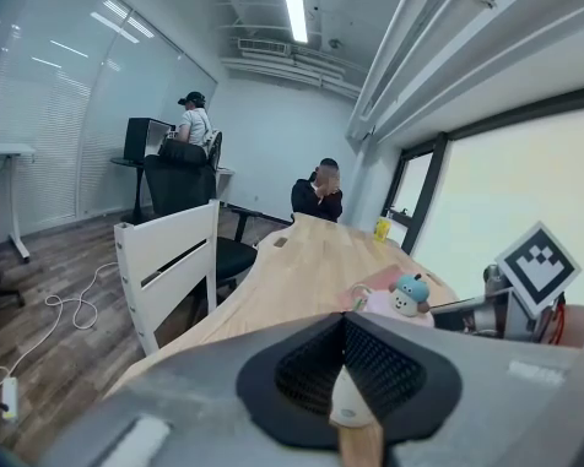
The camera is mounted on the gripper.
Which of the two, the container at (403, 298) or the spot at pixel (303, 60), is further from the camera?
The spot at pixel (303, 60) is farther.
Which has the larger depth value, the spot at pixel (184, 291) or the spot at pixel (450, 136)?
The spot at pixel (450, 136) is the more distant one.
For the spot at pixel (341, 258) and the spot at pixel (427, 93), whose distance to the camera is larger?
Farther: the spot at pixel (427, 93)
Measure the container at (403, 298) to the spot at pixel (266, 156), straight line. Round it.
Around 366 cm, point to point.
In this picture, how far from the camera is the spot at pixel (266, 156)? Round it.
Estimated at 341 cm.
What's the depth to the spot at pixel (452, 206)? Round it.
The spot at pixel (452, 206) sits about 102 cm away.
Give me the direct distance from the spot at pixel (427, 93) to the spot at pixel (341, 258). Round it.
Roughly 155 cm in a straight line.
